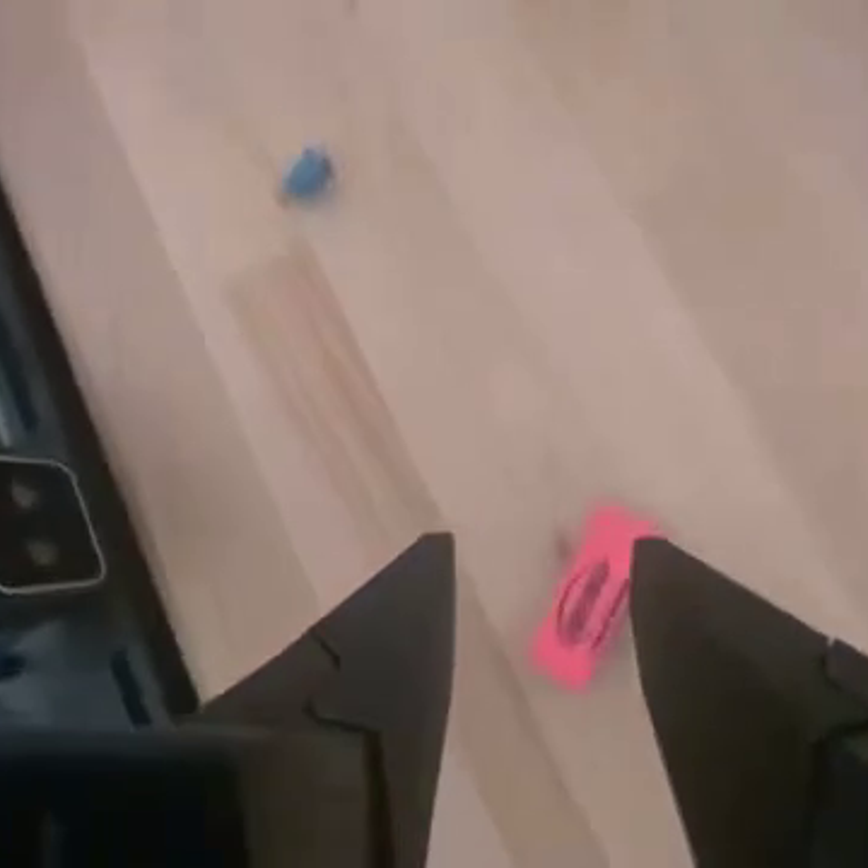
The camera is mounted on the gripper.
Input: What is the forward (approach-axis) distance from the jaw tips to the pink clip at pixel x=584, y=594? Answer in cm. Roughly is fine. Format: JSON
Output: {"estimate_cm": 10}
Input: Calculate the end-effector-frame translation, excluding approach, that aligns the gripper with the pink clip at pixel x=584, y=594. Answer in cm. Roughly is fine. Format: JSON Count right and down as positive.
Output: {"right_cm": 2, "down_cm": 7}
Input: to point at the tiny blue binder clip at pixel x=307, y=172 how must the gripper move in left right and up down
Answer in cm. Roughly is fine. Format: JSON Positive means right and down.
Output: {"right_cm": -6, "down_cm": -5}
Input: how far in front of the tool tip is the tiny blue binder clip at pixel x=307, y=172, along the approach
Answer in cm. Roughly is fine. Format: JSON
Output: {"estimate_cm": 17}
